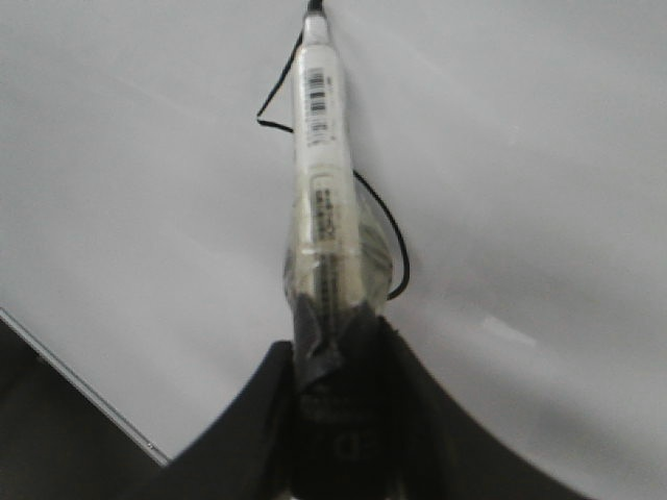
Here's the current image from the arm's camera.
The point at (236, 52) has a depth from the camera of 7.3 in.
The camera's distance to the point at (237, 191) is greater than its distance to the marker @ (320, 167) by 4.1 in.
The nearer to the camera, of the point at (154, 241) and the point at (465, 330), is the point at (465, 330).
Along the camera's viewing axis, the point at (617, 288) is 5.7 in out.
Looking at the point at (488, 415) and the point at (87, 346), the camera sits closer to the point at (488, 415).
